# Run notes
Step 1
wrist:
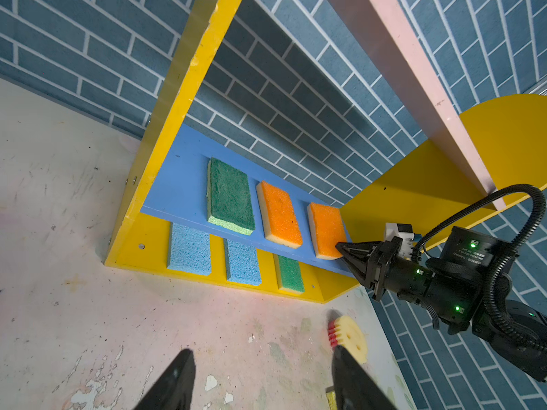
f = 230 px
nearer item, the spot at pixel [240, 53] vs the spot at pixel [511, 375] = The spot at pixel [240, 53]
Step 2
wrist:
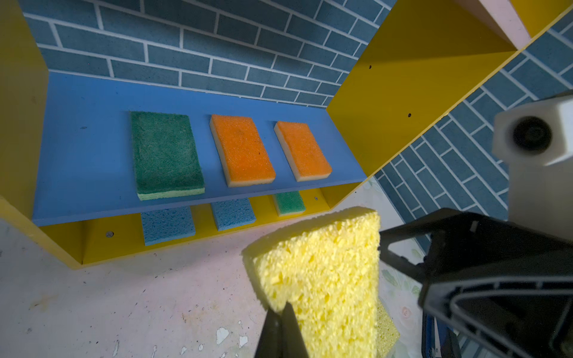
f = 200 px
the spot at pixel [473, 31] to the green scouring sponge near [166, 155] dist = 0.439 metres
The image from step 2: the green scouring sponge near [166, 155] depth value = 0.245 metres
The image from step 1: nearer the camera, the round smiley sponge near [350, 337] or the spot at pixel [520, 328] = The spot at pixel [520, 328]
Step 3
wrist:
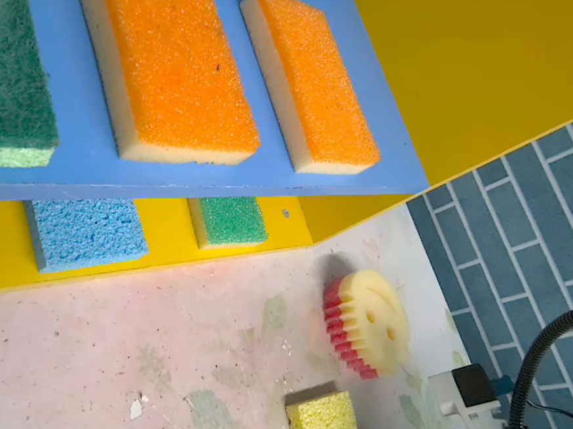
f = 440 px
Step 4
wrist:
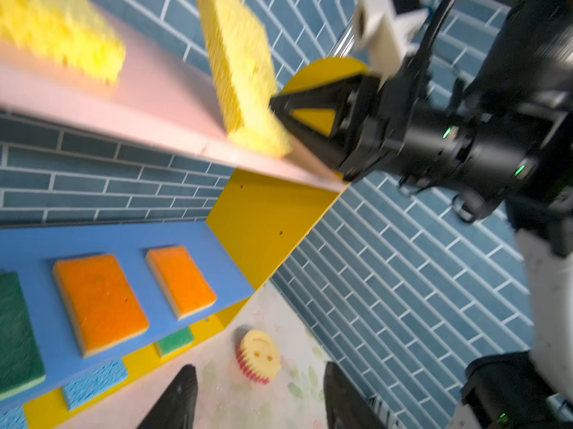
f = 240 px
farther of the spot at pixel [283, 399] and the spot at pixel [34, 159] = The spot at pixel [283, 399]
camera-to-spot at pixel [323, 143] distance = 0.195 metres
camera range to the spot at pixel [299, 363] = 0.627 metres
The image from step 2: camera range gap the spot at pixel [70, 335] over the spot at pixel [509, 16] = 0.064 metres
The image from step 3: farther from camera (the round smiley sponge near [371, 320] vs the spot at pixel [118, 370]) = The round smiley sponge near [371, 320]
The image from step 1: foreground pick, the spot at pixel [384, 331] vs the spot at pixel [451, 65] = The spot at pixel [451, 65]
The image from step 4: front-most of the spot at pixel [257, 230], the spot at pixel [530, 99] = The spot at pixel [530, 99]
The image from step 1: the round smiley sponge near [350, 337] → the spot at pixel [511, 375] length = 0.412 metres
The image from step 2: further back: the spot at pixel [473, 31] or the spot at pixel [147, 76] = The spot at pixel [147, 76]
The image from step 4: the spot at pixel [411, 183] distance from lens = 0.199 metres
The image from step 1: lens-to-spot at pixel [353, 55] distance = 0.535 metres
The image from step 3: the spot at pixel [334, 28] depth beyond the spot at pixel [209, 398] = 0.064 metres
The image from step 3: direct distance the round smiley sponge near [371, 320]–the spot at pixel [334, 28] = 0.272 metres
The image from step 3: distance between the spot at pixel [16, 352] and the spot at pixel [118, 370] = 0.070 metres
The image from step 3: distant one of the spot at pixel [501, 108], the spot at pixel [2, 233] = The spot at pixel [501, 108]
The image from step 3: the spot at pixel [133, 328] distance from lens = 0.310 metres
